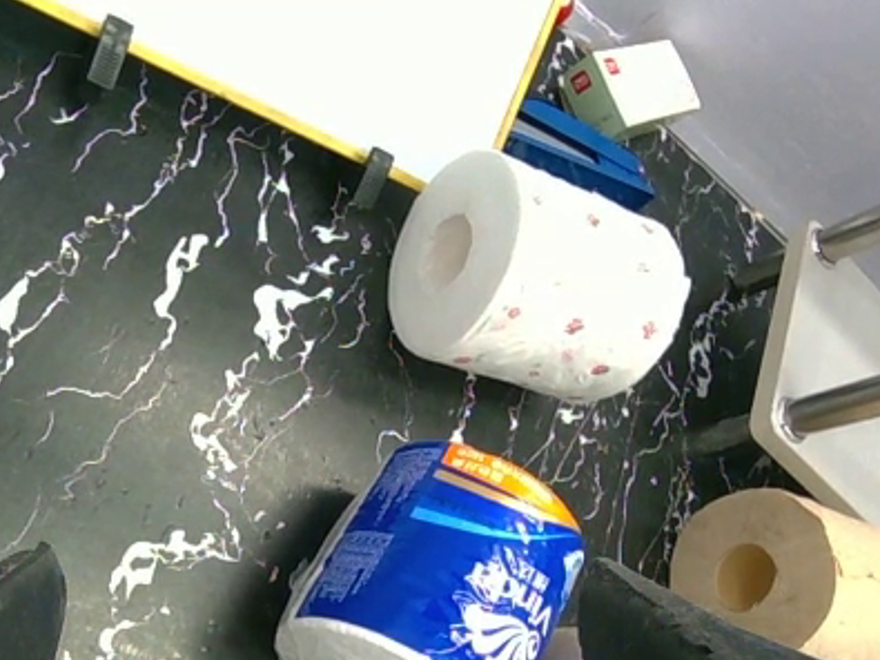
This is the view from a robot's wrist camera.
Along the image's vertical axis, the whiteboard located at [393, 36] is displaced from the white roll located at [531, 282] in this direction: up.
For horizontal centring in the image, the tan roll located at [794, 571] has to move to the left.
Relative to the gripper, the white roll located at [531, 282] is on the right.
direction to move the whiteboard located at [393, 36] to reach the white roll located at [531, 282], left or right: right
